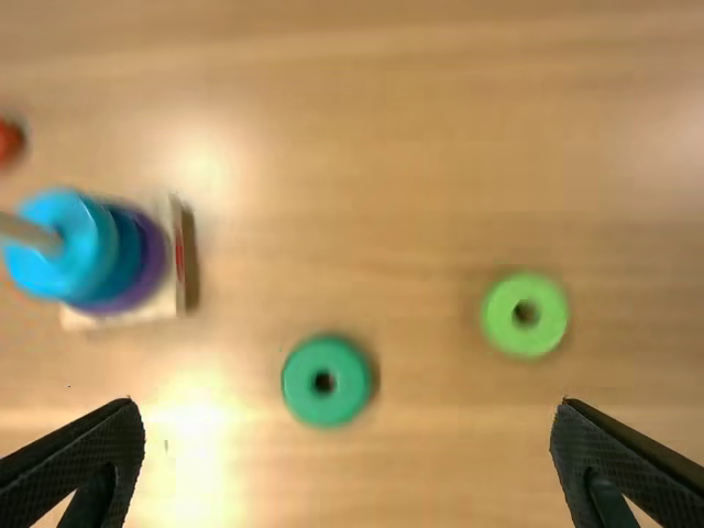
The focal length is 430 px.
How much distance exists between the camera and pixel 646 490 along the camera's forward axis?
0.065 metres

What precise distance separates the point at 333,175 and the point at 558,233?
161mm

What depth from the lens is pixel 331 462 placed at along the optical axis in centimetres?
27.9

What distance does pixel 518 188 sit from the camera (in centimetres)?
29.7

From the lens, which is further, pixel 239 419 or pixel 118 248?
pixel 239 419

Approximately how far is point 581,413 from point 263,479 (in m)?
0.249

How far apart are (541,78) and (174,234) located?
28.5 centimetres

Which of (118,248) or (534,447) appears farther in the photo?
(534,447)

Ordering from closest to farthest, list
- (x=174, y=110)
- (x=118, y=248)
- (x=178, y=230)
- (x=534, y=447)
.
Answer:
(x=118, y=248), (x=534, y=447), (x=178, y=230), (x=174, y=110)

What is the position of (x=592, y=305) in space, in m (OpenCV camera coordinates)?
(0.164, 0.026, 0.280)

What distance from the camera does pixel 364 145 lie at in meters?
0.311

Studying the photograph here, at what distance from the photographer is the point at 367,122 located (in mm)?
314

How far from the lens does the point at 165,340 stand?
0.302 metres

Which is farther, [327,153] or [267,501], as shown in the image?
[327,153]

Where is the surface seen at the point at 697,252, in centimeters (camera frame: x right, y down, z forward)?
(23.4, -0.9, 28.0)

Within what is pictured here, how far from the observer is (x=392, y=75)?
318 mm

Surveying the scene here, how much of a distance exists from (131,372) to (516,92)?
1.119 feet

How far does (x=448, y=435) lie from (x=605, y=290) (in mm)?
141

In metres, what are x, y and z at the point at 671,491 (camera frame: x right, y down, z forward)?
(0.046, 0.032, 0.060)

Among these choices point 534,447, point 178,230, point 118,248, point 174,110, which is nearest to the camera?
point 118,248

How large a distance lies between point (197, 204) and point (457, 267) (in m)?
0.193

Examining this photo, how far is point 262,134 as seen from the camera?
0.319m

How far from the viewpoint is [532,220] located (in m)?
0.292
